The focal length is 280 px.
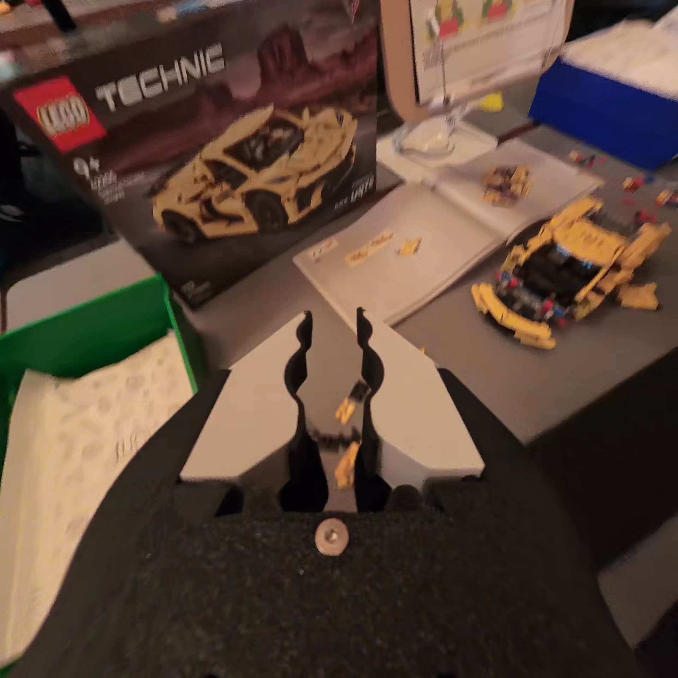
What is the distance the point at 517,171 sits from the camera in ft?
1.726

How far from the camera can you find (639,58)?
0.504 metres

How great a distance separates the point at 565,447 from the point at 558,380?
0.086 m

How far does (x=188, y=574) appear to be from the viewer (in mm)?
45

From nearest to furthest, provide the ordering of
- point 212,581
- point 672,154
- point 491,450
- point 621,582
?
point 212,581 < point 491,450 < point 621,582 < point 672,154

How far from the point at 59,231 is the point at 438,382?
224.8 cm

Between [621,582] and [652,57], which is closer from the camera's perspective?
[621,582]

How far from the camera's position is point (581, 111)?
53.4 cm

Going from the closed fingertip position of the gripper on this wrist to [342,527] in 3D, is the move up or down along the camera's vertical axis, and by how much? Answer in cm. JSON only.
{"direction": "down", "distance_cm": 4.9}

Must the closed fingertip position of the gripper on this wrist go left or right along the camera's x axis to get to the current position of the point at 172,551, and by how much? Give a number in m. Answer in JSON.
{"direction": "left", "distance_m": 0.028}

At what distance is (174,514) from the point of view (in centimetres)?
5.6

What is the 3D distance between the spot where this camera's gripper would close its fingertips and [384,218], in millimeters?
369

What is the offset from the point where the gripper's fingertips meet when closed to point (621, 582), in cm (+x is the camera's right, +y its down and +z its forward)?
(24.3, 22.5, 9.3)

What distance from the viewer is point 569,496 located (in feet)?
0.848

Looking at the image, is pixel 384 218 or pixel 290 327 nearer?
pixel 290 327

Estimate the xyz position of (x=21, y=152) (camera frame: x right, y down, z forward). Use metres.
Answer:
(-1.835, -1.081, 1.645)

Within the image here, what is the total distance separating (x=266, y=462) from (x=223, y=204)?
36.5 centimetres

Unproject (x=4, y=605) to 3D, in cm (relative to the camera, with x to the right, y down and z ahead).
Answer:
(-25.9, 20.7, 22.1)

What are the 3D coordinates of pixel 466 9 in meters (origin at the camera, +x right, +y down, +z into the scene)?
(0.167, -0.431, 0.372)

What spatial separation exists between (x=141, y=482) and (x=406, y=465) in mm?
59

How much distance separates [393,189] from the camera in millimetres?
528

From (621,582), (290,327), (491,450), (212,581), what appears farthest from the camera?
(621,582)

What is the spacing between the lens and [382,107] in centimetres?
82.6

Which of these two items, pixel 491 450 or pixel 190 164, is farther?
pixel 190 164

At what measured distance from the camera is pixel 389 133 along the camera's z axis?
0.615 m

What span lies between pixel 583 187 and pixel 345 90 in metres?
0.440
